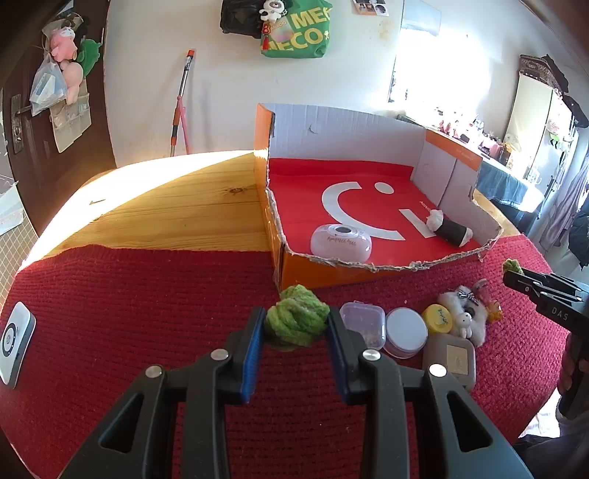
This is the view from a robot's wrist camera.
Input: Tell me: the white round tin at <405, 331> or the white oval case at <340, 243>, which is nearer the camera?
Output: The white round tin
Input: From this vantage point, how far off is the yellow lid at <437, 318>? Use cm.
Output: 14.5 centimetres
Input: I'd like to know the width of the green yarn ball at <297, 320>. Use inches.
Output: 1.1 inches
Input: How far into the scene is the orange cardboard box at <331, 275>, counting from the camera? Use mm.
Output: 152 millimetres
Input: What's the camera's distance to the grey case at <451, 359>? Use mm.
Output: 115 millimetres
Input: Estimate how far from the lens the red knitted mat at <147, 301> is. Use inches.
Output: 5.8 inches
